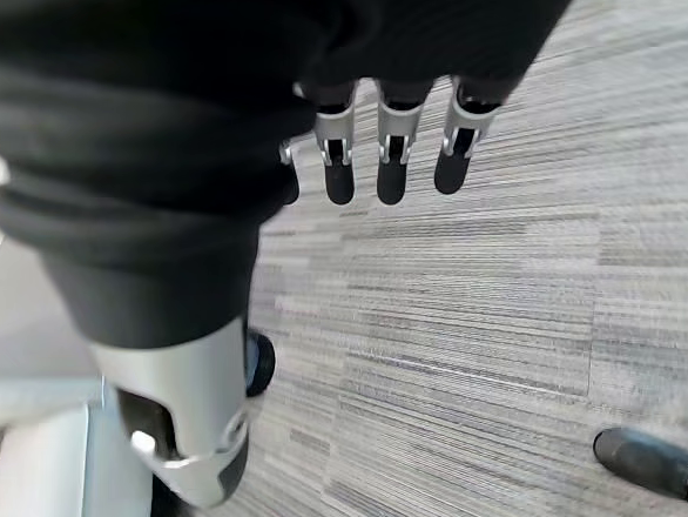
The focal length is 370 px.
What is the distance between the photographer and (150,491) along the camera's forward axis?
33.14 inches

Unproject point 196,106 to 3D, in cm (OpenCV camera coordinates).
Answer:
(-1.7, -1.7, 4.1)

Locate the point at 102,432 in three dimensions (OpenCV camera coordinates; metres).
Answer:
(-0.545, 0.394, 0.795)

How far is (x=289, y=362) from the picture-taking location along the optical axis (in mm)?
846

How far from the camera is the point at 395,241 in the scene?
75.7 cm

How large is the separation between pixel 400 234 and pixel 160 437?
71.0cm

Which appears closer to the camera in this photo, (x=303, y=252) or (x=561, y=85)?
(x=561, y=85)

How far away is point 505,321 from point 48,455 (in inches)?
36.56

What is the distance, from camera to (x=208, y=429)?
0.066 meters

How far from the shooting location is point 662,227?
53.1 cm

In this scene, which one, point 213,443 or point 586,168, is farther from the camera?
point 586,168

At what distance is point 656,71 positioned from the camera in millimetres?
571

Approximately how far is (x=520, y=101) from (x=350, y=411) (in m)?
0.646

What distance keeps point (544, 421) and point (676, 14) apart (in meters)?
0.627

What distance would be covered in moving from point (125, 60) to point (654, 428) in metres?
0.657

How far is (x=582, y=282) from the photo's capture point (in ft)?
1.852

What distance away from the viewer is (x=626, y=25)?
59.9cm

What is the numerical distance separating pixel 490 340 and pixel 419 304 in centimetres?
13.5

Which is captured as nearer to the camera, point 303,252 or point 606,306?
point 606,306

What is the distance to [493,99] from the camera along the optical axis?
111mm

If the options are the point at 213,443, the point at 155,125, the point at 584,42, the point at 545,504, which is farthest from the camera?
the point at 584,42

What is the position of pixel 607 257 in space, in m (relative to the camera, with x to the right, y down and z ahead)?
(0.376, 0.000, 0.556)

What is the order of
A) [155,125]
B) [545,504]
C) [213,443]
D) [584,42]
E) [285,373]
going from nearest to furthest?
1. [155,125]
2. [213,443]
3. [545,504]
4. [584,42]
5. [285,373]
